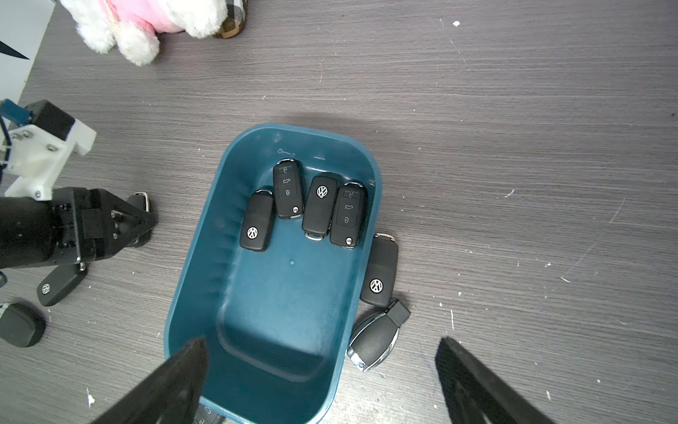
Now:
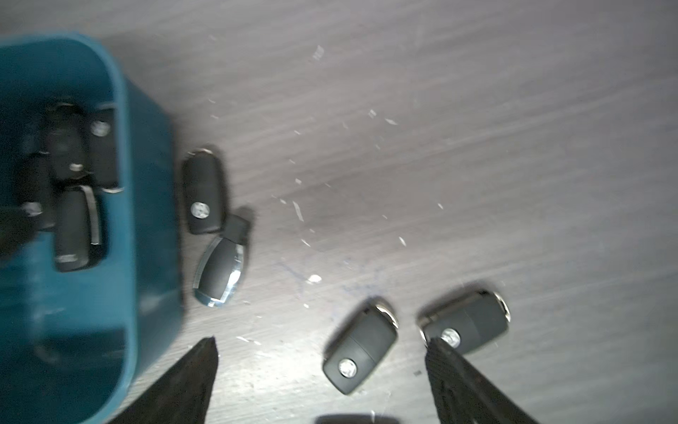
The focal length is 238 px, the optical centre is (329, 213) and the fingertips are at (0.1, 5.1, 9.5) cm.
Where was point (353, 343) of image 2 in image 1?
out of view
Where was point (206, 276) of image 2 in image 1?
[360, 338]
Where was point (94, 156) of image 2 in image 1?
[310, 207]
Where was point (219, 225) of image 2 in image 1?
[386, 304]
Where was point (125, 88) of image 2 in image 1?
[380, 187]
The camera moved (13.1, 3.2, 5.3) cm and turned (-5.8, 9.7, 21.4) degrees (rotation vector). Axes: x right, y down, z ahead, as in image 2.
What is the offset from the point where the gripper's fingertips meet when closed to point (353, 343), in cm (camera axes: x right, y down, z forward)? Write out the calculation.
In image 1: out of view, so can't triangulate
Estimated depth ≈ 18.6 cm
Right of the camera ≈ 1.9 cm
Down from the camera ≈ 9.5 cm
From the fingertips = (right, down, depth) - fingertips = (1.9, 9.5, 18.6) - (0.1, 5.1, 9.5) = (1.8, 4.4, 9.1) cm
Is that point where the fingertips would close? no
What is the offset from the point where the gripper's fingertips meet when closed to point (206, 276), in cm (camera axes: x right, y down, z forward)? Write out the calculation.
In image 1: (360, 338)
Lens distortion: small
Without the rotation = (360, 338) rotated by (5.8, -9.7, -21.4) degrees = (356, 296)
Shift in x = 356 - 206 = 150 px
Pixels from centre = 356 - 329 = 27 px
Depth = (focal length × move right - pixels from centre × move ahead) / shift = (238 × 13.1 - 27 × 5.3) / 150 = (3117.8 - 143.1) / 150 = 2974.7 / 150 = 19.8 cm
Right of the camera ≈ -10.2 cm
Down from the camera ≈ 5.0 cm
From the fingertips = (right, down, depth) - fingertips = (-10.2, 5.0, 19.8) - (0.1, 5.1, 9.5) = (-10.3, -0.1, 10.3) cm
Is that point where the fingertips would close? no
